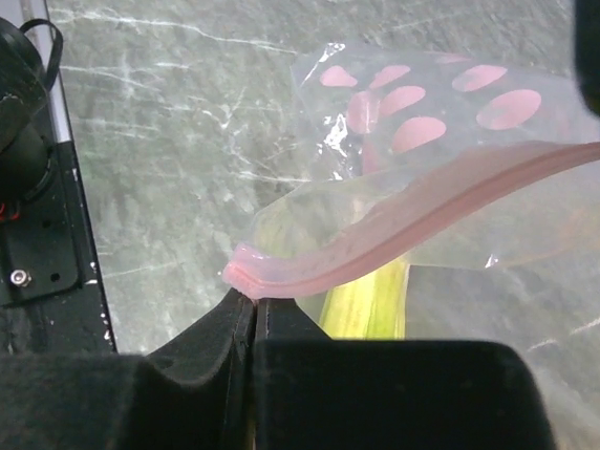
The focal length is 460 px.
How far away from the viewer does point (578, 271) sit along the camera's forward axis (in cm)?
38.6

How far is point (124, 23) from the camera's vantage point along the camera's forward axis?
0.392 metres

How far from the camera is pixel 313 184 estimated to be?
364 mm

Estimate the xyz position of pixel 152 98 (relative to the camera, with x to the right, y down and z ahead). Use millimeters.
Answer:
(-123, -105, 372)

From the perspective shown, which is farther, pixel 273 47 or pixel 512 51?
pixel 512 51

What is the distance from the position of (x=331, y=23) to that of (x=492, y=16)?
173 millimetres

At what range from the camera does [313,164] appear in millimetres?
375

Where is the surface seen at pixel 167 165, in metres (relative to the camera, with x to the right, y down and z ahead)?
(-0.105, -0.047, 0.354)

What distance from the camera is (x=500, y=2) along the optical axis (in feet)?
1.577

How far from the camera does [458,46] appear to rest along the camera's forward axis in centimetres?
44.9

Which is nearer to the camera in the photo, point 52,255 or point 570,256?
point 52,255

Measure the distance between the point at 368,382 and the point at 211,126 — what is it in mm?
361

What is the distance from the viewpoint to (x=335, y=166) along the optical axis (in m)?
0.364

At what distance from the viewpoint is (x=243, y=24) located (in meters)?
0.414

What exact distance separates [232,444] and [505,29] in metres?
0.514

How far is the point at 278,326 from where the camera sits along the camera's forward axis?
93 mm

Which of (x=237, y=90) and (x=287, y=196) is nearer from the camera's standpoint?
(x=287, y=196)

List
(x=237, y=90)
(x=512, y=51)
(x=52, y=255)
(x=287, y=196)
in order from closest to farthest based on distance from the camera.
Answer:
1. (x=52, y=255)
2. (x=287, y=196)
3. (x=237, y=90)
4. (x=512, y=51)

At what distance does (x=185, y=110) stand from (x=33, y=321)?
7.72 inches

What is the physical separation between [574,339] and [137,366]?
0.410m

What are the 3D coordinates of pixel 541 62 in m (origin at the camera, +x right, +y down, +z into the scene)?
(0.241, -0.163, 0.462)

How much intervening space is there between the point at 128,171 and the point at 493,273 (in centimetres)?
30.0

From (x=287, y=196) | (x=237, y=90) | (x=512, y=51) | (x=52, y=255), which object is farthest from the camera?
(x=512, y=51)
